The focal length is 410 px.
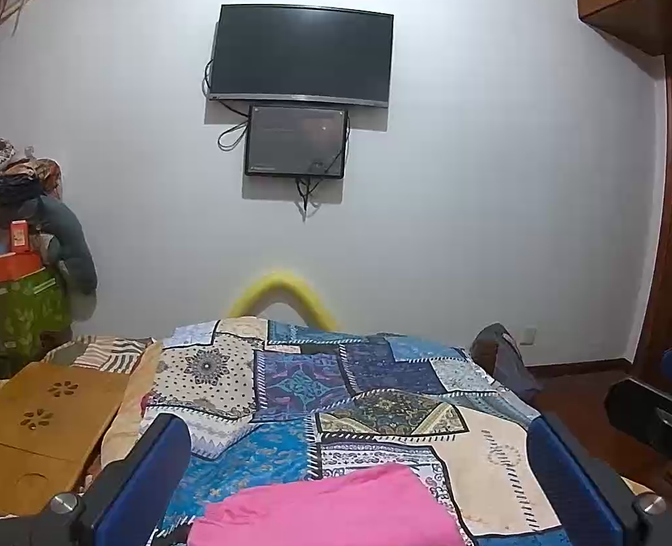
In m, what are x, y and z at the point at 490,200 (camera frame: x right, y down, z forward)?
(0.712, -0.347, 1.774)

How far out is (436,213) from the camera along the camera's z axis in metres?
1.76

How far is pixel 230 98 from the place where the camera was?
1488 millimetres

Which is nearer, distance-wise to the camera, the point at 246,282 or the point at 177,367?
the point at 177,367

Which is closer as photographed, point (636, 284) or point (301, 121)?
point (301, 121)

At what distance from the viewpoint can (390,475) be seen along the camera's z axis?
17.19 inches

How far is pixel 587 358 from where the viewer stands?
2063mm

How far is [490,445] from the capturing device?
21.65 inches

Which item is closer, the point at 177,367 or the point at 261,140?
the point at 177,367

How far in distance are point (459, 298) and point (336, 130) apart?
3.124 ft

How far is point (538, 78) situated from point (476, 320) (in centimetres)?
128.0

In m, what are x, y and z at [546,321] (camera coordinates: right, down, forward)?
(1.128, 0.249, 1.959)

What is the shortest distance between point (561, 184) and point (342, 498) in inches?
76.72

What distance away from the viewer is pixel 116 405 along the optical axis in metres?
0.73

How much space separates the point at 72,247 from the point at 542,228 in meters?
2.18

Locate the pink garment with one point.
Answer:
[318, 531]

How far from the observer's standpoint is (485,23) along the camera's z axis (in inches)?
62.54

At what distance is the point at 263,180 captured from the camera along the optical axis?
5.376 feet
